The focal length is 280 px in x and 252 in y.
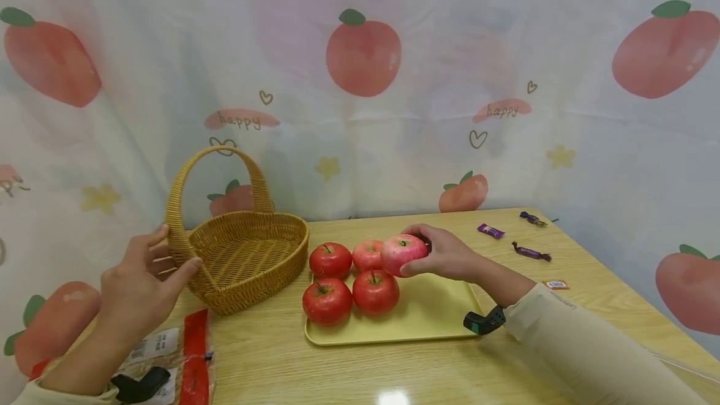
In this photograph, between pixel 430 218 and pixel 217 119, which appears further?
pixel 430 218

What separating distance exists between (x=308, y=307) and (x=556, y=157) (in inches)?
27.68

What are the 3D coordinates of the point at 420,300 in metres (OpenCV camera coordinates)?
(0.111, 0.200, 0.513)

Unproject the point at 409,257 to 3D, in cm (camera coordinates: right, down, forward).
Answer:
(7.9, 9.6, 44.4)

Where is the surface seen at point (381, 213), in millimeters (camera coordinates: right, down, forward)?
(62, 36, 794)

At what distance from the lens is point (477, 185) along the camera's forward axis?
2.527 feet

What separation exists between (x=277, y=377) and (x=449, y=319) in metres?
0.289

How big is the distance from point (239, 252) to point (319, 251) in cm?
21.1

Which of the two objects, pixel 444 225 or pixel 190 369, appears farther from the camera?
pixel 444 225

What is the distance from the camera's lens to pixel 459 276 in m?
0.403

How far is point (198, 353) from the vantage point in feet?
1.385

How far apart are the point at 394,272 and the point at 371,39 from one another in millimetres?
483

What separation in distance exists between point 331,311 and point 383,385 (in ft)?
0.437

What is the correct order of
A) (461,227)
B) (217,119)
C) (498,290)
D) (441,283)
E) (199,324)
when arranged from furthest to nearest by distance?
(461,227)
(217,119)
(441,283)
(199,324)
(498,290)

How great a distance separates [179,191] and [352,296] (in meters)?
0.316

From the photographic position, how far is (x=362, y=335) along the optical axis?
1.507 ft

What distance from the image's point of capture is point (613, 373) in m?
0.294

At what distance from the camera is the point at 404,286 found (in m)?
0.537

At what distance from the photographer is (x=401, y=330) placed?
469mm

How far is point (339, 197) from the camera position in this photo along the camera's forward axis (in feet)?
2.444

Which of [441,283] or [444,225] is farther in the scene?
[444,225]

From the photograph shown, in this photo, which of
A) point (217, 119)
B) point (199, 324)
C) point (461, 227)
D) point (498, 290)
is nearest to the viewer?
point (498, 290)

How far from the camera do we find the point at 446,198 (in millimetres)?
766
